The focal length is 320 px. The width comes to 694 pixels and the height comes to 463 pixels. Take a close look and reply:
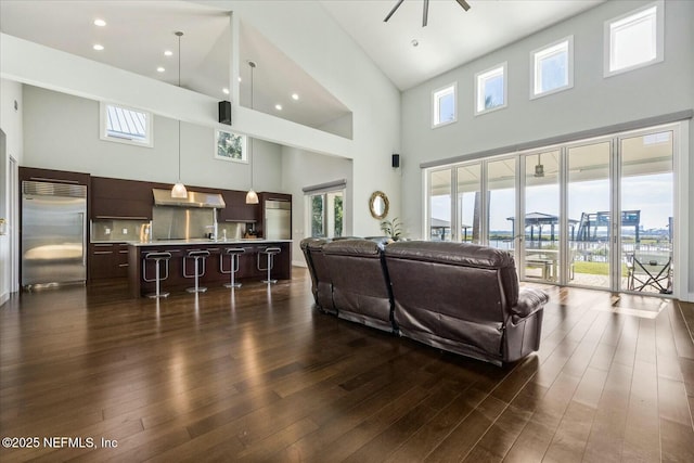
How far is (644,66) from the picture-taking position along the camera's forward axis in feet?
16.5

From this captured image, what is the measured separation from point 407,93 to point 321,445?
8636mm

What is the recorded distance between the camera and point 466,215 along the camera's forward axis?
7469 millimetres

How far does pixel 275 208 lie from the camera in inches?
386

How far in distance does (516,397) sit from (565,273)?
16.3ft

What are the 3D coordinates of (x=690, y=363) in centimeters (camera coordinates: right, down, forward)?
(276, 107, 255)

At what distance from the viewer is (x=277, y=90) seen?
746 cm

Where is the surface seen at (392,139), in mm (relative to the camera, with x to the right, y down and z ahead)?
(1211, -2479, 8531)

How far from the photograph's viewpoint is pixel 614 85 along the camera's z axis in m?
5.32

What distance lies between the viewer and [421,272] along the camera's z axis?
2.70m

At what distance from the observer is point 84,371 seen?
244 cm

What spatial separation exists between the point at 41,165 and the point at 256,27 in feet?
17.7

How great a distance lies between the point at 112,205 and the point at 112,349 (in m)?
5.66

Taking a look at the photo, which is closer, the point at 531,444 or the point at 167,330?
the point at 531,444

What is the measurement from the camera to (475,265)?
91.6 inches

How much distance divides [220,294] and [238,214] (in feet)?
14.2

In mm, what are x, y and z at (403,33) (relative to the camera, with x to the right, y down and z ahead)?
(1184, -4128, 6598)

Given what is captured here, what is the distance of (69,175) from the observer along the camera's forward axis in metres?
6.42

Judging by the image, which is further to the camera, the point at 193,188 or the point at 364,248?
the point at 193,188

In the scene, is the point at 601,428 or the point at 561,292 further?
the point at 561,292

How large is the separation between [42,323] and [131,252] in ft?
6.74

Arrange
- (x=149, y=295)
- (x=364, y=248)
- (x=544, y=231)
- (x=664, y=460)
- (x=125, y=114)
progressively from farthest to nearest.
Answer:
(x=125, y=114) → (x=544, y=231) → (x=149, y=295) → (x=364, y=248) → (x=664, y=460)

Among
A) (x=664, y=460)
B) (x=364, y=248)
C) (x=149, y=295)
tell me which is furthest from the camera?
(x=149, y=295)
